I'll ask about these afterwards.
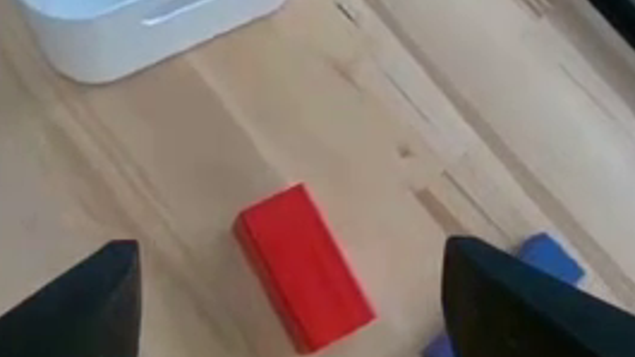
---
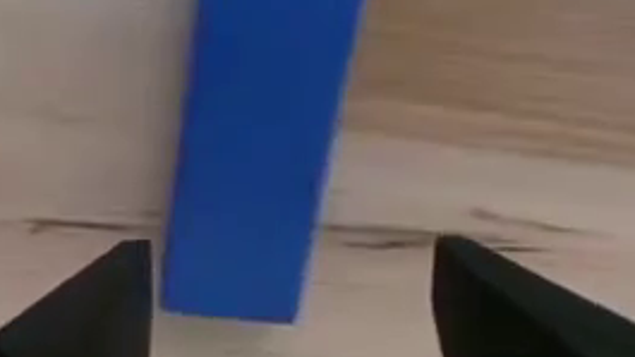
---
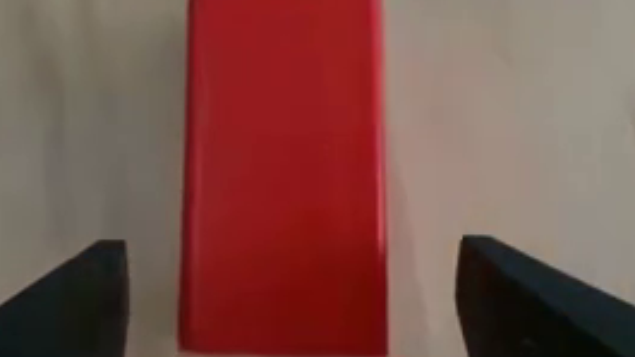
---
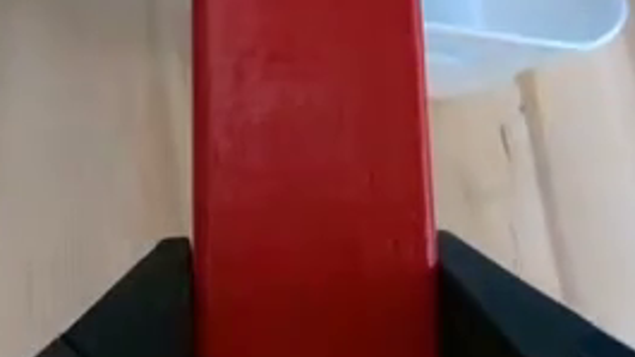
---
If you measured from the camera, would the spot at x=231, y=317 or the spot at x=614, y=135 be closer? spot at x=231, y=317
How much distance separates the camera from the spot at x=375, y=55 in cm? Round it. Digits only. 10
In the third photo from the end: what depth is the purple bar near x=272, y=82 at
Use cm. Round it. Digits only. 13
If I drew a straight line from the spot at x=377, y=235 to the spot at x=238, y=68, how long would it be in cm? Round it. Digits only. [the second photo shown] 5
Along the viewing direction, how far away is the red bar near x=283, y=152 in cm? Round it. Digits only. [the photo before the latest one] 11
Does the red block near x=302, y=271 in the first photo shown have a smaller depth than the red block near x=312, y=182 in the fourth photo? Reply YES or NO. NO.
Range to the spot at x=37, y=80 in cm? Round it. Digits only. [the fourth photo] 27
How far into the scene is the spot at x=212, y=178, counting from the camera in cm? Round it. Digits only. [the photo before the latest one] 11
